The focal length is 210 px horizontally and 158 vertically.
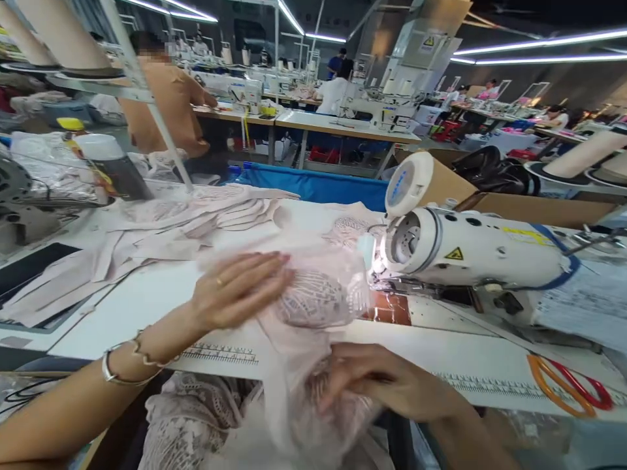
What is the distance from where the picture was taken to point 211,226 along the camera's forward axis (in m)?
0.474

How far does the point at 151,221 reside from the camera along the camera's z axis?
39.9 cm

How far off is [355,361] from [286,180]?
79.8 centimetres

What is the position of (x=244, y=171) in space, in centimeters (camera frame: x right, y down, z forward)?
(-26.4, -32.6, 78.4)

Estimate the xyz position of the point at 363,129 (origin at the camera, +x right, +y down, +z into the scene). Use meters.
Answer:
(0.358, -1.017, 1.496)

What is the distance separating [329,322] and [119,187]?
0.577m

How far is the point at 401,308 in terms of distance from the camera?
1.303 ft

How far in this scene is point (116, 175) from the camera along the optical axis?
0.429 meters

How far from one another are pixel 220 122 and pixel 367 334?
1906 millimetres

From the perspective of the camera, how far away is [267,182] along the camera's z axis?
32.71 inches

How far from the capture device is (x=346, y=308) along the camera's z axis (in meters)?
0.230

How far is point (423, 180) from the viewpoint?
0.242 meters

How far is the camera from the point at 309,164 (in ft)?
7.090

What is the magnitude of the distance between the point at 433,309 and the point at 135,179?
73.7 cm

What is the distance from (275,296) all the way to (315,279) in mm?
50

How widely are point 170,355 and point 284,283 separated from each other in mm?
172

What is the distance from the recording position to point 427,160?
0.794ft

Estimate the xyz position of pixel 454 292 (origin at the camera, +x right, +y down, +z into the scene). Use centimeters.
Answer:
(29.6, 15.9, 43.8)
